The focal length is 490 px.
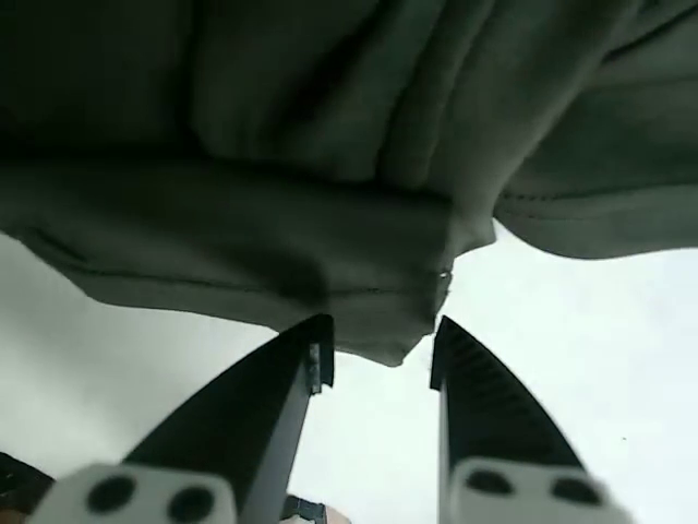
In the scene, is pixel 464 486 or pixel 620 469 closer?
pixel 464 486

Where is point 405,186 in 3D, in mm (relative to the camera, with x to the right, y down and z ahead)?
(16, -18, 127)

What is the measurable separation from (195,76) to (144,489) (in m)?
0.086

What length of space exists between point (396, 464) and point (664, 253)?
0.124 metres

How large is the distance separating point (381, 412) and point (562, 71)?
0.128m

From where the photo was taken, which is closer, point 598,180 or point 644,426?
point 598,180

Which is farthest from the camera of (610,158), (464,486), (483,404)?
(610,158)

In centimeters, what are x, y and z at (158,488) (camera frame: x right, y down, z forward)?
(-2.7, 3.4, 7.3)

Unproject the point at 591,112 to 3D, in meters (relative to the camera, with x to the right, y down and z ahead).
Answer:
(0.057, -0.033, 0.115)

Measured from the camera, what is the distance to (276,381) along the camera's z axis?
0.106 metres

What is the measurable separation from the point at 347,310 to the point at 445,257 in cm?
3.4

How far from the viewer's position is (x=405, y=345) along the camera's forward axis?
0.153 meters

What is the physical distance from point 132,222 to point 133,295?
33 millimetres

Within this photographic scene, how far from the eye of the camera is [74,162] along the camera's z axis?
0.425 feet

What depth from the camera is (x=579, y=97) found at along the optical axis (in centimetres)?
11.3

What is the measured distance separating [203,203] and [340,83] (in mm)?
48

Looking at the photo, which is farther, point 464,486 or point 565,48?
point 565,48

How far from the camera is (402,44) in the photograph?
4.20 inches

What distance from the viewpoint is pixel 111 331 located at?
0.173 m

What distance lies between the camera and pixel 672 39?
0.332ft

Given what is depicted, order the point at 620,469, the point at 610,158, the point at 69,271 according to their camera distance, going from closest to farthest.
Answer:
the point at 610,158 < the point at 69,271 < the point at 620,469

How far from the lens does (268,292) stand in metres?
0.149

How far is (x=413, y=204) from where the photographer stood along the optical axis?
127 millimetres
